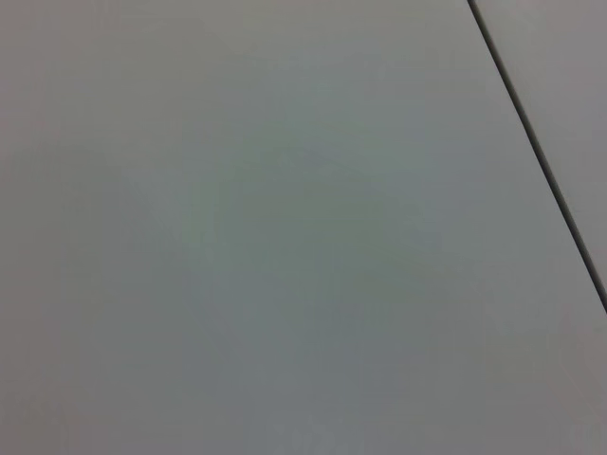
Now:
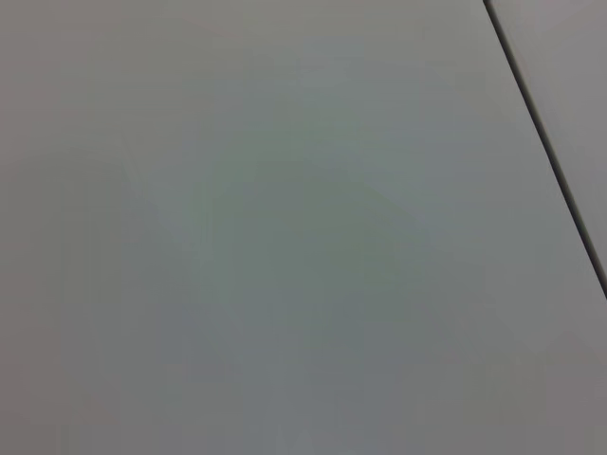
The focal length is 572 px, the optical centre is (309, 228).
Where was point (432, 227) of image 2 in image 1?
[417, 202]
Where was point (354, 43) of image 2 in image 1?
[336, 26]
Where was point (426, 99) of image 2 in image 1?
[407, 78]
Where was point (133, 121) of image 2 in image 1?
[124, 110]
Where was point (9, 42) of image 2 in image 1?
[0, 36]
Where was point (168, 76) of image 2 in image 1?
[156, 64]
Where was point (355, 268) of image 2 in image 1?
[344, 244]
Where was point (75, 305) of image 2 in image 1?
[75, 290]
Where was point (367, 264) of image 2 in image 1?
[356, 240]
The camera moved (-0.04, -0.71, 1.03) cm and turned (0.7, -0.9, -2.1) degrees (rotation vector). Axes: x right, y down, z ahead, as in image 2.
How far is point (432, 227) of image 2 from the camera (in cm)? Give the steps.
In image 1: (417, 202)
Lens distortion: small
Without the rotation = (417, 202) rotated by (-0.7, 0.9, 2.1) degrees = (427, 213)
Disparity in y = 213 − 227 = -14 px
Pixels from centre = 213 − 228 = -15 px
Depth = (focal length × move down − pixels from centre × move ahead) ÷ disparity = (572 × (-0.71) − (-15) × 1.03) ÷ (-14) = (-406.12 − (-15.45)) ÷ (-14) = -390.67 ÷ (-14) = 27.9 cm
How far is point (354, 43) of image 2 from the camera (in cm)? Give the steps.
In image 1: (336, 26)
Lens distortion: small
Without the rotation = (336, 26) rotated by (-0.7, 0.9, 2.1) degrees = (352, 35)
Disparity in y = 35 − 43 = -8 px, too small to triangulate
Estimated depth ≈ 29.2 cm
